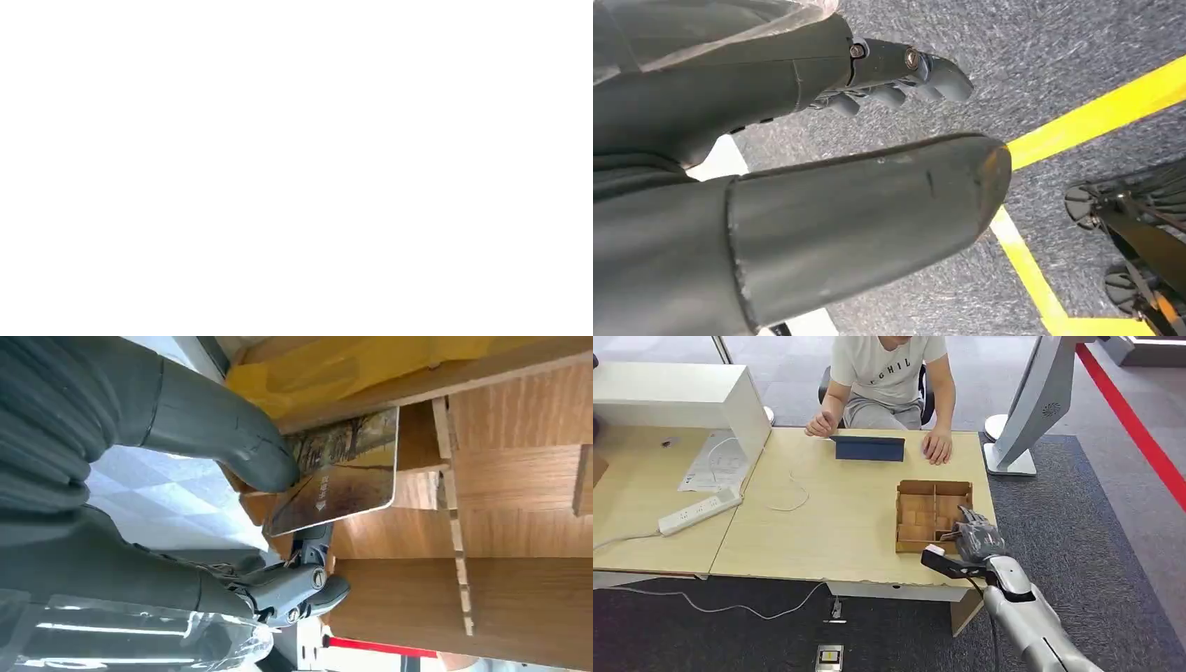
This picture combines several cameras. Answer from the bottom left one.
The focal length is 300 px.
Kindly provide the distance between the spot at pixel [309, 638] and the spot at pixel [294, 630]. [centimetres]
17.0 cm.

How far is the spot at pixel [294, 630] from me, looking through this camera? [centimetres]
115.8 cm.

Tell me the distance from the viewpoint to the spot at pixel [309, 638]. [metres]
1.287 m.

